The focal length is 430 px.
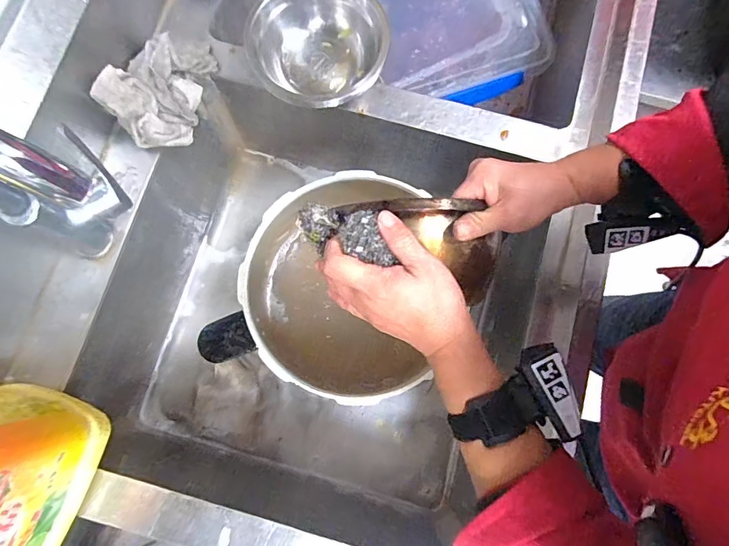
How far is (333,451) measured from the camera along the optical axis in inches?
27.86

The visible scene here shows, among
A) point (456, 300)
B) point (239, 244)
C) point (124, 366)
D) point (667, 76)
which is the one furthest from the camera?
point (667, 76)

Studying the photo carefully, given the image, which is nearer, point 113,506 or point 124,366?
point 113,506

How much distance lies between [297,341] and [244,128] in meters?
0.373

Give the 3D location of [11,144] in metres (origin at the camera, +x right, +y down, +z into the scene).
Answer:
(-0.171, -0.062, 0.208)

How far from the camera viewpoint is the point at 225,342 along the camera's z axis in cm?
59.2

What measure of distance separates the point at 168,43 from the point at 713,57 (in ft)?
5.165

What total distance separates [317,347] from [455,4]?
0.648 m

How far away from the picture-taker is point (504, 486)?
0.305m

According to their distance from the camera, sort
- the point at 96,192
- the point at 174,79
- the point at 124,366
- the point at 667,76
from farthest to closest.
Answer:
the point at 667,76 → the point at 124,366 → the point at 174,79 → the point at 96,192

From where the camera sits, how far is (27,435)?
37.6cm

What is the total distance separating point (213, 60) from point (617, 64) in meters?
0.555

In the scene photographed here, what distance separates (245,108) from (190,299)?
13.33 inches

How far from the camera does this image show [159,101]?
53.8 centimetres

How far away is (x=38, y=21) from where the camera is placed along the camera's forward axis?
1.432 ft

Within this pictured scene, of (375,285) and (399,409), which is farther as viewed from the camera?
(399,409)

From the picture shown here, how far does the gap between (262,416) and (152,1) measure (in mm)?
630

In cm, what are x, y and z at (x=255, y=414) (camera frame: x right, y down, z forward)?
(-17.9, 23.3, 70.8)

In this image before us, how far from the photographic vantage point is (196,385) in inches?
28.52

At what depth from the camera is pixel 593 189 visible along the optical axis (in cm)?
37.0

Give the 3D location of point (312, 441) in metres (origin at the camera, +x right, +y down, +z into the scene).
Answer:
(-0.086, 0.277, 0.709)

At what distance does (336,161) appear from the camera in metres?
0.758

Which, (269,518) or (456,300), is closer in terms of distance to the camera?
(456,300)
